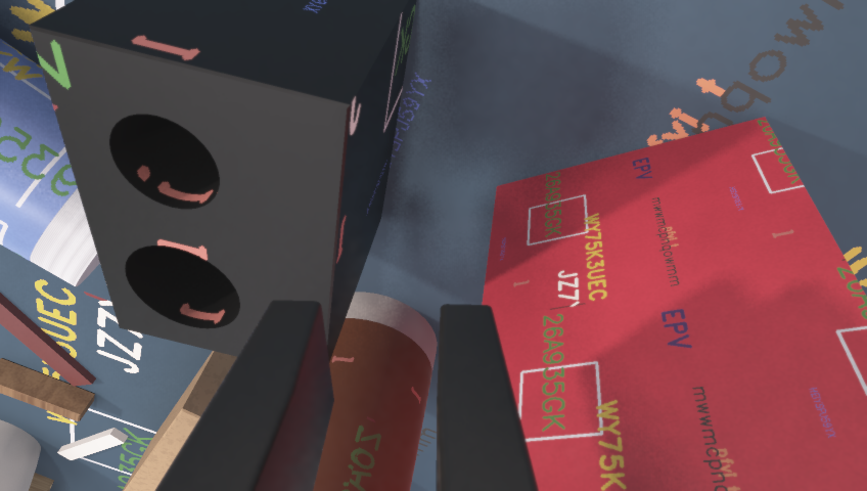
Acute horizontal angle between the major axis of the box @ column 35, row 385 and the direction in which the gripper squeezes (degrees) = 27°
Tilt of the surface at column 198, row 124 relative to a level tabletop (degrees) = 0°
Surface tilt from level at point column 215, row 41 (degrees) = 90°
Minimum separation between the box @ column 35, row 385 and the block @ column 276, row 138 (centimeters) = 20.6cm
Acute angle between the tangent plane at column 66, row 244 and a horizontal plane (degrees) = 18°
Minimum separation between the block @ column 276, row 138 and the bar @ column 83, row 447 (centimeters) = 24.0cm
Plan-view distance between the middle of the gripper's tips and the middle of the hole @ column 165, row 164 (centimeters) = 5.4cm
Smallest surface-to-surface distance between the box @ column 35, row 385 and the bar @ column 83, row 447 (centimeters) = 3.0cm
